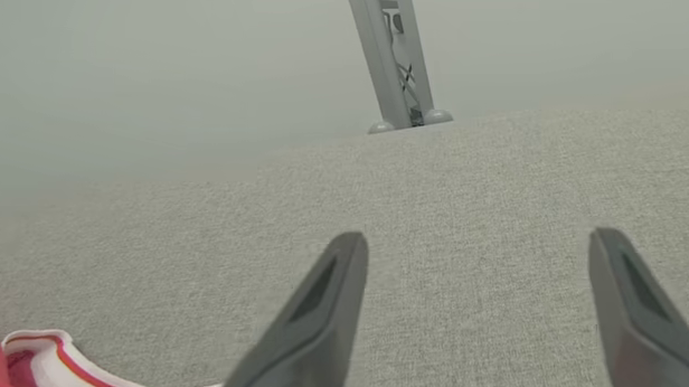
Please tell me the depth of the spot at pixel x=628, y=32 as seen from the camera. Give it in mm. 645 mm.
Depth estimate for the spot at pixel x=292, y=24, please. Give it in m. 0.699 m.
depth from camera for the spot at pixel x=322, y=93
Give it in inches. 29.3 in.
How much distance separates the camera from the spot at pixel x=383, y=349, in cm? 24.3 cm.
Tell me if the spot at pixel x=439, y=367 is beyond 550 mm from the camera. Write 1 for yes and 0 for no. 0
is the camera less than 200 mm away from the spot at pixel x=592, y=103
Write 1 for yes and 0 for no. 0
